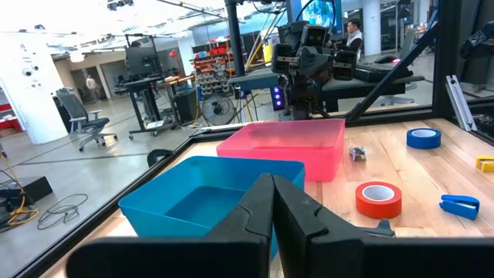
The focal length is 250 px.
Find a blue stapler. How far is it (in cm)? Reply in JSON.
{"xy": [461, 205], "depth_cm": 31.9}
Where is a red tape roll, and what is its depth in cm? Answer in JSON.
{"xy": [378, 194], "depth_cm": 37.2}
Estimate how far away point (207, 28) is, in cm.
449.9
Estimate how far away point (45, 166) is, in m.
4.02
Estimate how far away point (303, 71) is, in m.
0.52
